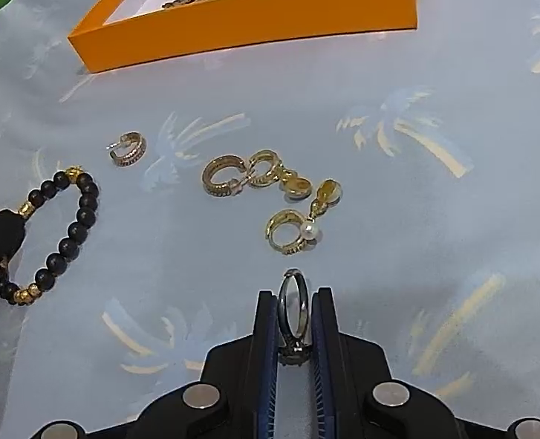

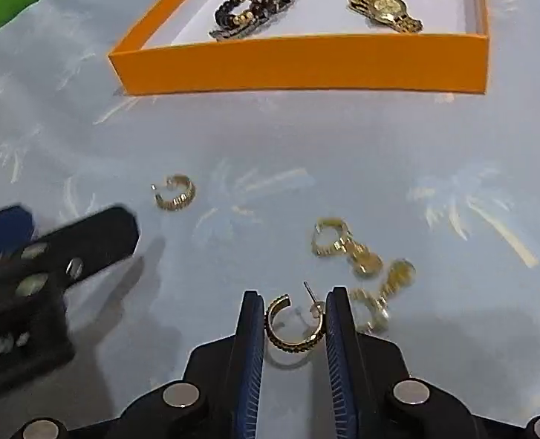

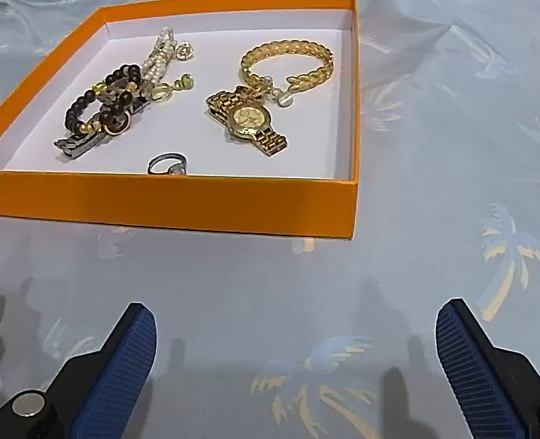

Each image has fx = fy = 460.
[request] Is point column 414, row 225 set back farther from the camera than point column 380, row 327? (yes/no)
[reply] yes
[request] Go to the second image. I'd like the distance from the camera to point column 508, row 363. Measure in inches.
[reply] 4.6 inches or so.
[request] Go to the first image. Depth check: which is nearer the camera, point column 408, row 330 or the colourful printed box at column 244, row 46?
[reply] Point column 408, row 330 is nearer the lens.
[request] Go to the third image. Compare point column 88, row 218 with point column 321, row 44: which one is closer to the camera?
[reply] point column 88, row 218
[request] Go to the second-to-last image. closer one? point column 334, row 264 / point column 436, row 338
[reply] Going with point column 436, row 338.
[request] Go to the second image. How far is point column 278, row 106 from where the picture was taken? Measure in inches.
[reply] It's about 8.8 inches away.
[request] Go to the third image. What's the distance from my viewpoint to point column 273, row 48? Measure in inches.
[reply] About 11.8 inches from the camera.
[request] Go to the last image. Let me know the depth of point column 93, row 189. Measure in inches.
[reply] Roughly 7.4 inches from the viewpoint.
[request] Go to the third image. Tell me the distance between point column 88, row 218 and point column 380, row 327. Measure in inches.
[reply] ~5.4 inches
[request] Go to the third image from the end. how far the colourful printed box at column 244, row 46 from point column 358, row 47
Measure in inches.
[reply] Roughly 2.5 inches.
